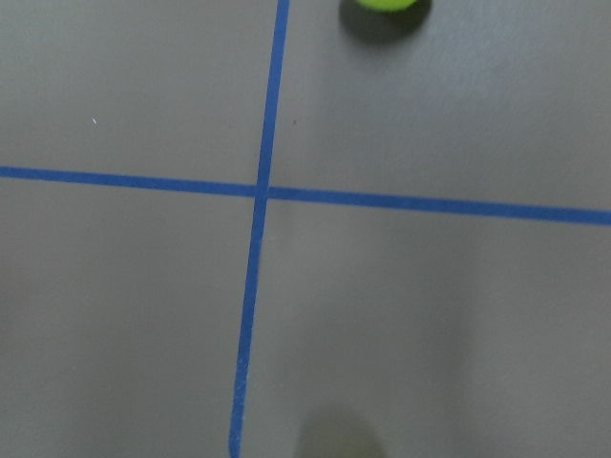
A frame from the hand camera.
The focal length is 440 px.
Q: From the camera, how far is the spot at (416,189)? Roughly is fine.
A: 31cm
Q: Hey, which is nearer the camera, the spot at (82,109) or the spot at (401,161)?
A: The spot at (401,161)
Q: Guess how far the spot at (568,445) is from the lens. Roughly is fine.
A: 29cm
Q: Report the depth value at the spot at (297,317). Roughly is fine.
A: 33cm
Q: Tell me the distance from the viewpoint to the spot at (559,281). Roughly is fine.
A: 29cm
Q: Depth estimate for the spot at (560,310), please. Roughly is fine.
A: 29cm
